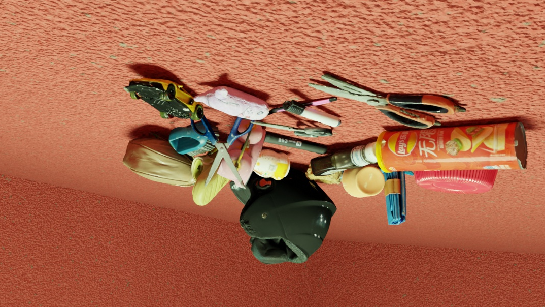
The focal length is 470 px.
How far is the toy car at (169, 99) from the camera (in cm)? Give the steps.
Edges: (133, 79), (198, 120)
True span across the view ≈ 11.8 cm
Span in pixels = √((198 - 133)² + (120 - 79)²) = 77 px
Distance = focal length · true span / span in pixels = 470 · 11.8 / 77 = 72.0 cm
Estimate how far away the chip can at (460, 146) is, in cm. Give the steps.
Edges: (376, 155), (526, 145)
True span across the view ≈ 23.5 cm
Span in pixels = √((526 - 376)² + (155 - 145)²) = 150 px
Distance = focal length · true span / span in pixels = 470 · 23.5 / 150 = 73.6 cm
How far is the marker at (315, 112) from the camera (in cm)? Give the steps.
Edges: (282, 103), (340, 123)
True span across the view ≈ 9.4 cm
Span in pixels = √((340 - 282)² + (123 - 103)²) = 61 px
Distance = focal length · true span / span in pixels = 470 · 9.4 / 61 = 72.4 cm
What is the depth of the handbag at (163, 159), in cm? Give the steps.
Edges: (123, 157), (195, 181)
True span across the view ≈ 16.8 cm
Span in pixels = √((195 - 123)² + (181 - 157)²) = 76 px
Distance = focal length · true span / span in pixels = 470 · 16.8 / 76 = 103.9 cm
